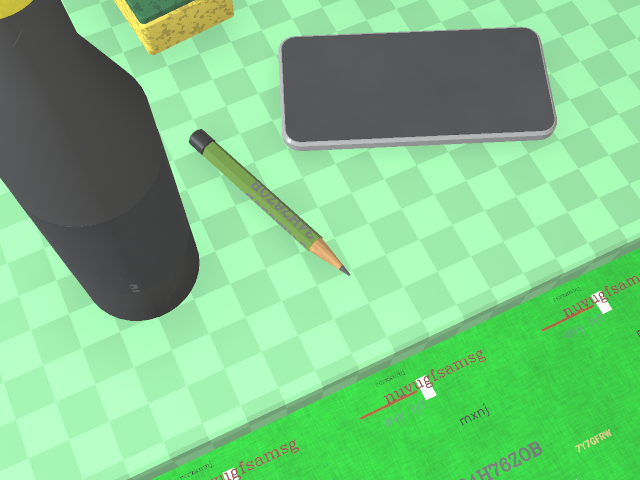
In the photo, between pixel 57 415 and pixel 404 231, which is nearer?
pixel 57 415

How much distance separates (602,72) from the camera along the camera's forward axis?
0.467m

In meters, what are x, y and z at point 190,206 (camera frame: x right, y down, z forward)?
(-0.069, -0.018, 0.430)

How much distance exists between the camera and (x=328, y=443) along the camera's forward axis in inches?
47.55

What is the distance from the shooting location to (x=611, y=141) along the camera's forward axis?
449 millimetres

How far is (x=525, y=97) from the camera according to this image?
0.450 meters

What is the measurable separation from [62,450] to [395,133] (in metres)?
0.235

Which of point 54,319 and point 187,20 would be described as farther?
point 187,20

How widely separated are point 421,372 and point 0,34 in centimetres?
109.4

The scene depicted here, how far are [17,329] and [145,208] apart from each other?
13.6 cm

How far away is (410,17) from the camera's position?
481mm

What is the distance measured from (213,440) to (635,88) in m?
0.307

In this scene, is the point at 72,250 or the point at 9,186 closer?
the point at 9,186

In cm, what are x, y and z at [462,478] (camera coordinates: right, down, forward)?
(21.1, 35.4, 119.0)

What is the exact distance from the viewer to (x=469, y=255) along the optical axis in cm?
42.0

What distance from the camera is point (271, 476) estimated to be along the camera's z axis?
1188 mm

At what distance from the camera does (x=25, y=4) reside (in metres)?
0.215
